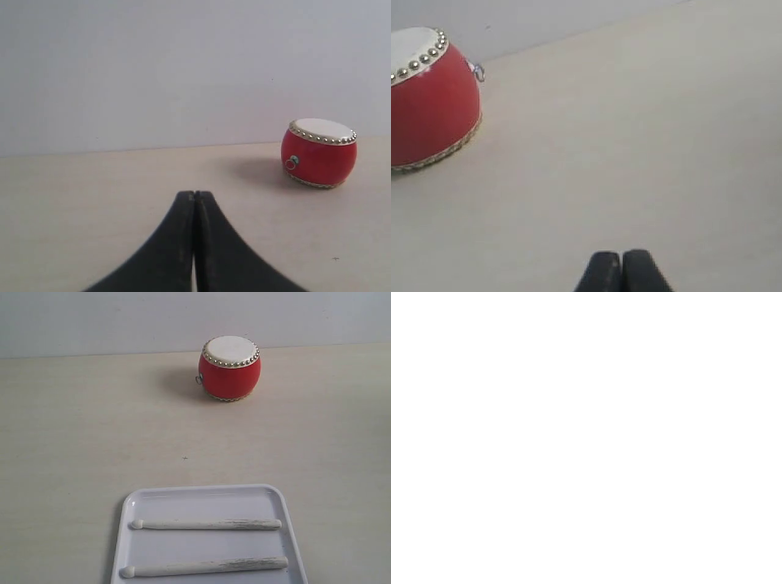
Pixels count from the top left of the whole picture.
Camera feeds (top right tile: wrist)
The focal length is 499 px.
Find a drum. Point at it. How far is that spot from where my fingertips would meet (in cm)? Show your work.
Where the fingertips would meet: at (619, 289), depth ~ 12.0 cm
Drum: at (405, 99), depth ~ 45.0 cm
Forward = object depth - fingertip depth = 45.0 - 12.0 = 33.0 cm
Right of the fingertips ~ -18.8 cm
Down from the fingertips ~ -7.8 cm
Total distance = sqrt(forward**2 + right**2 + down**2) = sqrt(33.0**2 + (-18.8)**2 + (-7.8)**2) = 38.8 cm
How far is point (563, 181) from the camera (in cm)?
42.5
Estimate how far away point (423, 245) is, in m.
0.403
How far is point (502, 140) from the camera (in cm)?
50.4
